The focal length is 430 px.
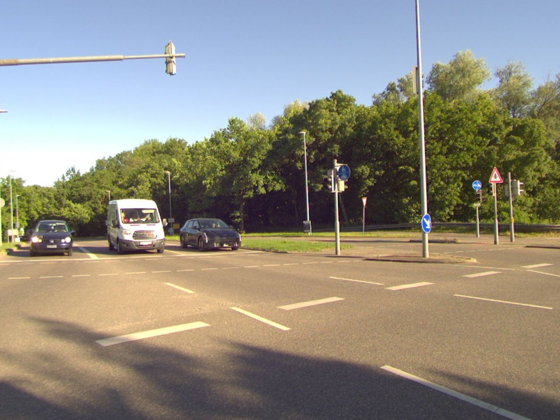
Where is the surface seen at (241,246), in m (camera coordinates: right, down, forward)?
(-1.92, 1.75, 21.31)

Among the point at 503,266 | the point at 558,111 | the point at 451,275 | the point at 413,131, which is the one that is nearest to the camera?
the point at 451,275

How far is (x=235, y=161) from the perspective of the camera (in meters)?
44.6

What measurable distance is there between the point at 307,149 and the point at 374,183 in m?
7.45

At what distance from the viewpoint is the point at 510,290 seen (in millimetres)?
8932

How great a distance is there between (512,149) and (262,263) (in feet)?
102

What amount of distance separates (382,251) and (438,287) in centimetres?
827

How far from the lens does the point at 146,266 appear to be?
12.6m

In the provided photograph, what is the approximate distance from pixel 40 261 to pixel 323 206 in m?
34.2

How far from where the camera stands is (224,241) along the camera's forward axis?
63.6 ft

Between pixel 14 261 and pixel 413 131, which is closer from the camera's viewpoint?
pixel 14 261

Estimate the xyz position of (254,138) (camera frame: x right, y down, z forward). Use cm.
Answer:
(-251, -667, 4216)

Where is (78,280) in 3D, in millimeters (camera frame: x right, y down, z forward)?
(-4422, 1501, 9089)

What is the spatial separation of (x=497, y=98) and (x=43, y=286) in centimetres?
4635

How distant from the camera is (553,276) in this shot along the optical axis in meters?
11.0

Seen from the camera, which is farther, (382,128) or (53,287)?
(382,128)

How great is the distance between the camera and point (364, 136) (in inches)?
1593

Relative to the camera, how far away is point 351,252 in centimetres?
1696

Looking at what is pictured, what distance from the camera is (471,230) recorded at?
3447 cm

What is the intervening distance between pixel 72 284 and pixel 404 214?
110 feet

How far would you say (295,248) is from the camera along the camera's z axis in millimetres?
18689

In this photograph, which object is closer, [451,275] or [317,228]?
[451,275]

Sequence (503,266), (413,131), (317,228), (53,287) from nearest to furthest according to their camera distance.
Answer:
1. (53,287)
2. (503,266)
3. (413,131)
4. (317,228)
